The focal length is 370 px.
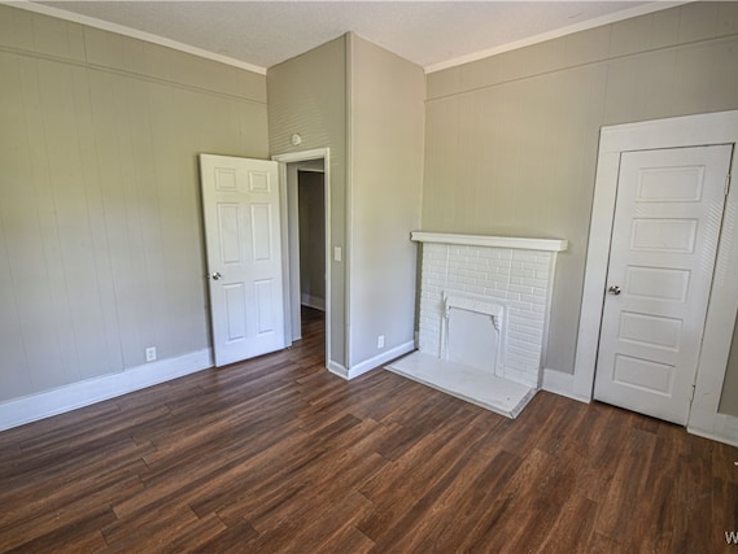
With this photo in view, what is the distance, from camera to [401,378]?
3.42 metres

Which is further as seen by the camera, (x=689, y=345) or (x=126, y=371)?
(x=126, y=371)

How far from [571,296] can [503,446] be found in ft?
4.38

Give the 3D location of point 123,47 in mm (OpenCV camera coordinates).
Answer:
(-1853, -1738, 2827)

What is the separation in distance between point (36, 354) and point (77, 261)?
720 millimetres

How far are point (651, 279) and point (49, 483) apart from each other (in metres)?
4.02

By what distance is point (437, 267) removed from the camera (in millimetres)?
3685

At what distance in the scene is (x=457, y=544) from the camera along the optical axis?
173 cm

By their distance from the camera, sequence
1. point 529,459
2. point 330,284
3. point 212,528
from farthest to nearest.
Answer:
1. point 330,284
2. point 529,459
3. point 212,528

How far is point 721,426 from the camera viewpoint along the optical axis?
2.48m

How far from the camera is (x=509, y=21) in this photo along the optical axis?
2658 millimetres

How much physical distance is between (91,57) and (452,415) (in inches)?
147

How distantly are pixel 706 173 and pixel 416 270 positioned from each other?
2.36 metres

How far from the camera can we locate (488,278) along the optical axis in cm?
335

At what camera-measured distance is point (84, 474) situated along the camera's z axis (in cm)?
220

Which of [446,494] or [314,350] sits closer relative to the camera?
[446,494]

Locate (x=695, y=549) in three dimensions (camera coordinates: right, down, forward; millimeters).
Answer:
(1503, 1252, 1701)

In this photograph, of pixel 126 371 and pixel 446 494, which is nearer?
pixel 446 494

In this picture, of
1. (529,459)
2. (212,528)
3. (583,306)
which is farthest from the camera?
(583,306)

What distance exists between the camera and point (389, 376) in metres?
3.45

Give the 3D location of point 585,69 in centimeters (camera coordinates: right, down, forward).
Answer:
(160, -153, 273)

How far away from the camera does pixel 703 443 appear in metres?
2.46

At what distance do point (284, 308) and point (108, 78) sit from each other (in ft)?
8.02
